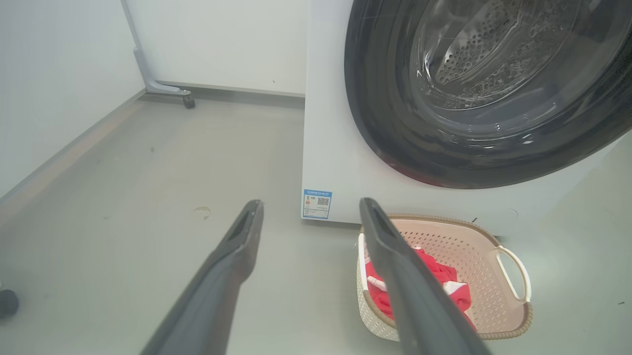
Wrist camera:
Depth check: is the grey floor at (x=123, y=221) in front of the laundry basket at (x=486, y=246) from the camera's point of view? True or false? false
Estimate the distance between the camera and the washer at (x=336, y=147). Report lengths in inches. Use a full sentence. Relative to the camera, the washer at (x=336, y=147) sits at a depth of 18.9 inches.
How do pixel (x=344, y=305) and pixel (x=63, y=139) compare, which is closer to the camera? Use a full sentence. From the camera's viewpoint, the closer of pixel (x=344, y=305) and pixel (x=63, y=139) is pixel (x=344, y=305).
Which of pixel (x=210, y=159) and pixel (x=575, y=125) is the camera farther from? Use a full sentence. Of pixel (x=210, y=159) and pixel (x=575, y=125), the one farther from the camera is pixel (x=210, y=159).
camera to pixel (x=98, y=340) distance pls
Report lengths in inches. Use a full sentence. The camera is separated from pixel (x=98, y=340) by 17.6 inches.
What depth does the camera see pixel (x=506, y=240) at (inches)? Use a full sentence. Along the camera's viewing axis, pixel (x=506, y=240) is 27.3 inches out.
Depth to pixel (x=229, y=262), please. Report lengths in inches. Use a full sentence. The estimated depth of pixel (x=229, y=262) from the camera is 2.9 inches.
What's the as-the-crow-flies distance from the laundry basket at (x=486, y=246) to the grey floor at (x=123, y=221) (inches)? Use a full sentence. Taking depth into account, the laundry basket at (x=486, y=246) and the grey floor at (x=123, y=221) are 35.4 inches apart.
